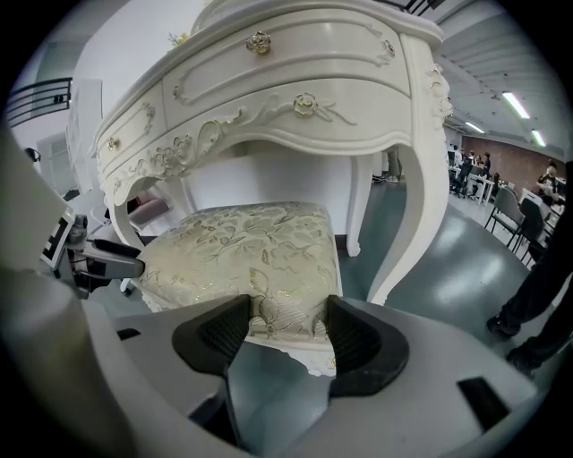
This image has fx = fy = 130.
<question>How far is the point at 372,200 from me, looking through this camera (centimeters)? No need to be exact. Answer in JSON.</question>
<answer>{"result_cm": 127}</answer>
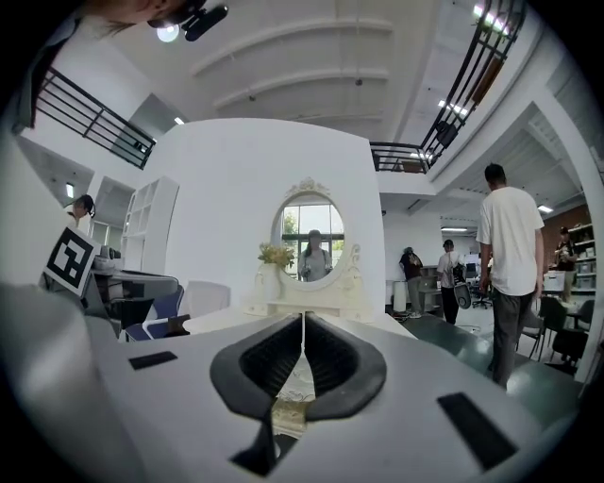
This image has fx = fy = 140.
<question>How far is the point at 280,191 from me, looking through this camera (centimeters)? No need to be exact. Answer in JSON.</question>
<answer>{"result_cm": 94}</answer>
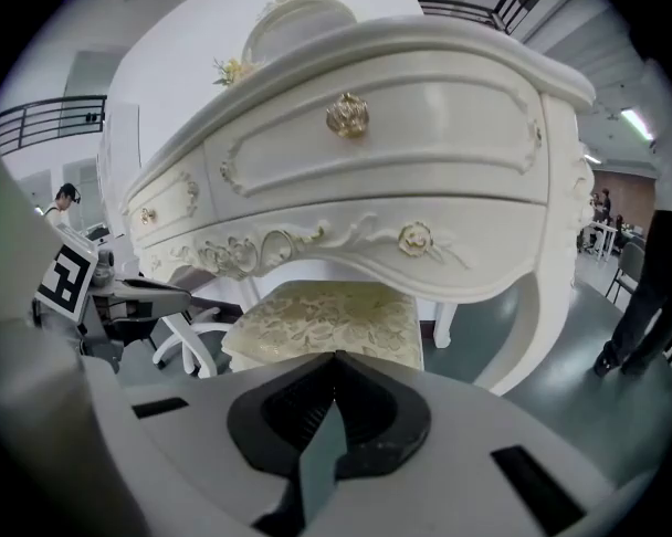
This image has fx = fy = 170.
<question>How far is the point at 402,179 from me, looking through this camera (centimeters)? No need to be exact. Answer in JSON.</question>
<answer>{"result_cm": 11}</answer>
